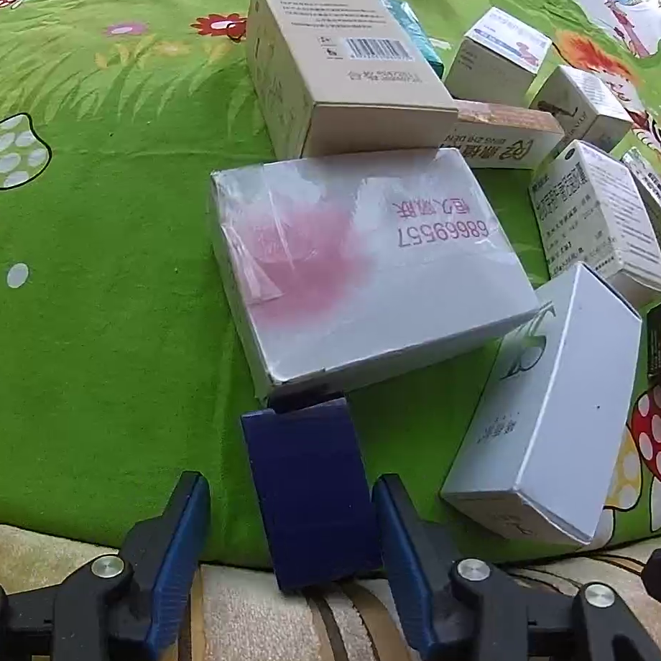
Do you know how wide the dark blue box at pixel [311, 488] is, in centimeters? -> 2.8 centimeters.
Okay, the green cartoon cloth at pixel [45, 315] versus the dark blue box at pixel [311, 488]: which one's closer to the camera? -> The dark blue box.
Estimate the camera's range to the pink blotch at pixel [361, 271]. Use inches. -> 4.5 inches.
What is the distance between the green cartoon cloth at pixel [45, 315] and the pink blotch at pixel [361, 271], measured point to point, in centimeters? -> 10.3 centimeters.
